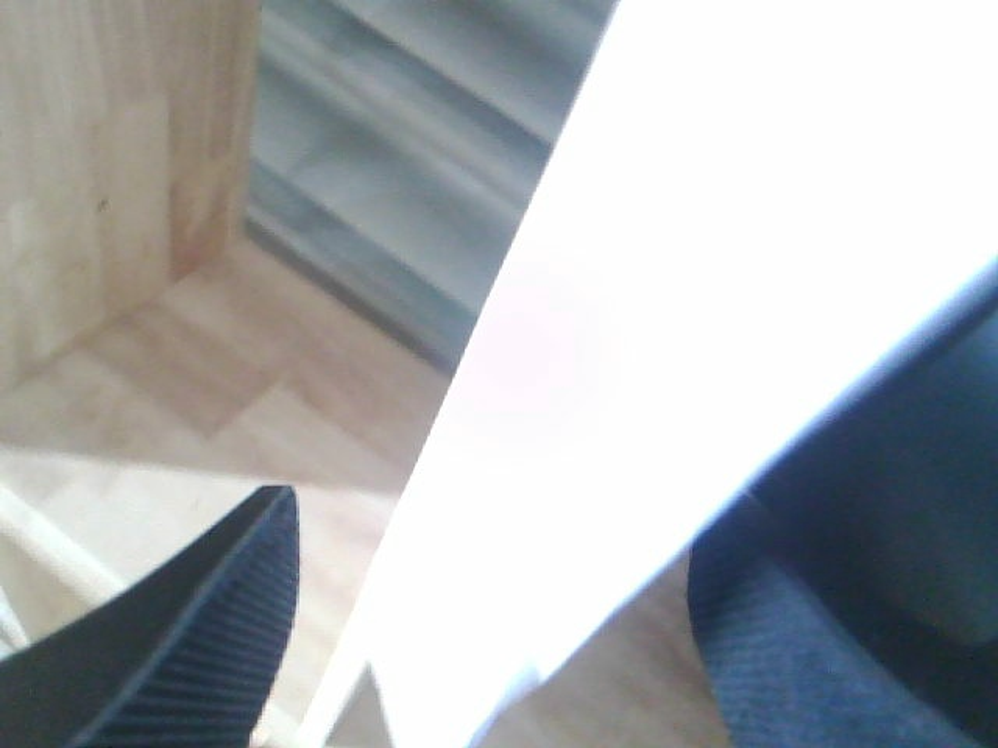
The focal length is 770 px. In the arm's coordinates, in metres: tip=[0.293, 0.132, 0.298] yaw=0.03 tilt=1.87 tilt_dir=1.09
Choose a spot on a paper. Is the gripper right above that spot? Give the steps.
Paper: at (702, 312)
Going straight down, the gripper lands at: (521, 557)
Error right in the image ≈ 0.032 m
Error up in the image ≈ -0.047 m (as if seen from straight overhead; perspective puts the point's pixel above the landing spot)
Image right, in the arm's axes = (cos(yaw), sin(yaw)) = (cos(0.03), sin(0.03)) = (1.000, 0.030)
Image up, in the arm's axes = (-sin(yaw), cos(yaw)) = (-0.030, 1.000)
Move = error right × image right + error up × image up = 0.032 × (1.000, 0.030) + (-0.047) × (-0.030, 1.000) = (0.033, -0.046) m
Target = tip + move = (0.293, 0.132) + (0.033, -0.046) = (0.326, 0.086) m
Length of the move = √(0.033² + (-0.046)²) = 0.057 m
Lined up (within 0.02 m)? 0.057 ≥ 0.02, so no
